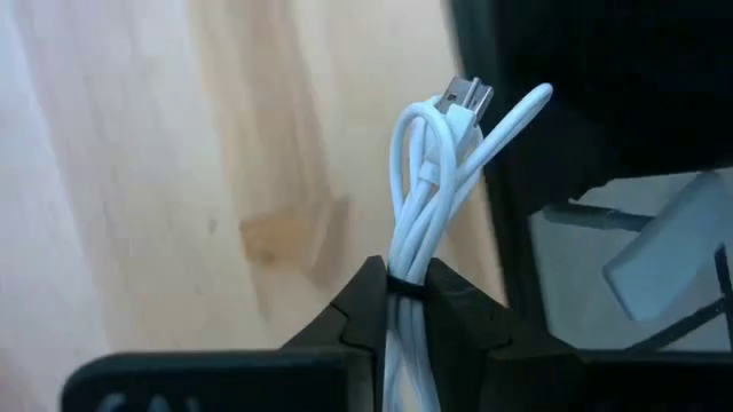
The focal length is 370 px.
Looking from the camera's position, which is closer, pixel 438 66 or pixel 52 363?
pixel 52 363

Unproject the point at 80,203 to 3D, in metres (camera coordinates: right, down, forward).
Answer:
(-0.085, -0.002, 0.108)

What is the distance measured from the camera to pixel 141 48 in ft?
0.371

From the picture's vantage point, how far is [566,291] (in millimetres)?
175

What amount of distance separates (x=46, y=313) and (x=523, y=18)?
0.207m

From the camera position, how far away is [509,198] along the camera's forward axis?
0.529 ft

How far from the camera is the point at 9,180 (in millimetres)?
102

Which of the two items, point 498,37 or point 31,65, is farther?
point 498,37

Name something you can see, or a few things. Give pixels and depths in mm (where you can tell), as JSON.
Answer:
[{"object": "white coiled cable", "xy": [426, 195]}, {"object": "plug", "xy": [464, 92], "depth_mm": 106}]

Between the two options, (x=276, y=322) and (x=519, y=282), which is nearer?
(x=276, y=322)

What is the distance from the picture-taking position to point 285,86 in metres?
0.128

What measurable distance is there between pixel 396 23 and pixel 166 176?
10.0 cm

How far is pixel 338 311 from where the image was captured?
7.2cm

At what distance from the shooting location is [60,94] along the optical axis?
0.106 metres

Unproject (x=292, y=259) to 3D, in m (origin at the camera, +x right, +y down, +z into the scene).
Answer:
(-0.027, 0.017, 0.130)

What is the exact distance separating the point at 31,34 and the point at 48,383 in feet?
0.327

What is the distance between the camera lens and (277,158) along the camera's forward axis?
128 mm

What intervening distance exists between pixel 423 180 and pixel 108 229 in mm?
95
